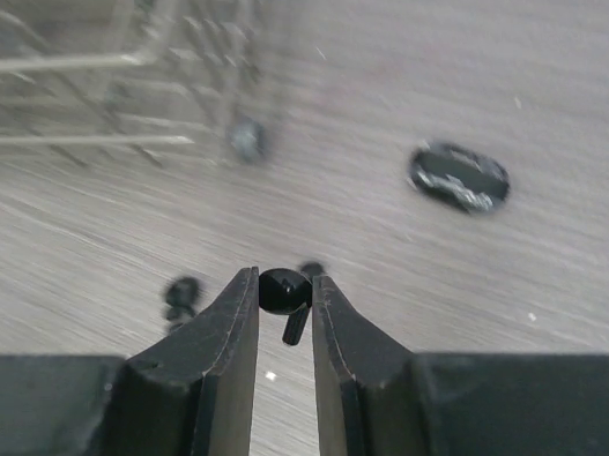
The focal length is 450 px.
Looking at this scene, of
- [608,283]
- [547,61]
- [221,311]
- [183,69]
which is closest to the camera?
[221,311]

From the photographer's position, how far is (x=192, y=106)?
361 mm

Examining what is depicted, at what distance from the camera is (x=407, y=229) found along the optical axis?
31.1cm

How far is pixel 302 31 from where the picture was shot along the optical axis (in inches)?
14.47

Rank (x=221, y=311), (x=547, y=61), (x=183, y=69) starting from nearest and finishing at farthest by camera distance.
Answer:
(x=221, y=311)
(x=547, y=61)
(x=183, y=69)

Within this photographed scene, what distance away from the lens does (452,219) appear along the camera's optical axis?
0.307m

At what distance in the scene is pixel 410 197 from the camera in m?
0.316

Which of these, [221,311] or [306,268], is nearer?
[221,311]

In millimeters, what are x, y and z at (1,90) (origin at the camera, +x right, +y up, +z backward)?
(-269, 123, -393)

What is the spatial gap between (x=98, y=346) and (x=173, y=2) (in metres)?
0.241

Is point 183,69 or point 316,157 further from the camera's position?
point 183,69

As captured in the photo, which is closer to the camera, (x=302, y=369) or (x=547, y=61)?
(x=302, y=369)

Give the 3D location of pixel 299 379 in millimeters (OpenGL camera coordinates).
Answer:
(-3, -100, -296)

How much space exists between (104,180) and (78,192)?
0.98 inches

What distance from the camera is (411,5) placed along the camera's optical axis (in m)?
0.357

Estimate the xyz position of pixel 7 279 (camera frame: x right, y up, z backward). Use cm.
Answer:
(-23.8, -4.2, -35.3)

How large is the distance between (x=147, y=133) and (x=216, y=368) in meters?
0.328

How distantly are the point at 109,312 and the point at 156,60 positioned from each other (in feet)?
0.671

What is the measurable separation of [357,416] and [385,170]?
0.909 feet

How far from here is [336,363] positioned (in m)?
0.083

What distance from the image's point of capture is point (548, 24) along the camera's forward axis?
1.094 feet

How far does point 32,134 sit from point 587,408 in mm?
439

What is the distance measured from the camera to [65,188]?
14.42 inches
